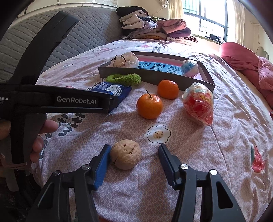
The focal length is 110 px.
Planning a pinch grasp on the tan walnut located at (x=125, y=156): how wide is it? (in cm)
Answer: 3.3 cm
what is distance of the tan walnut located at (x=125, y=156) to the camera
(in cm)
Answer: 9.7 cm
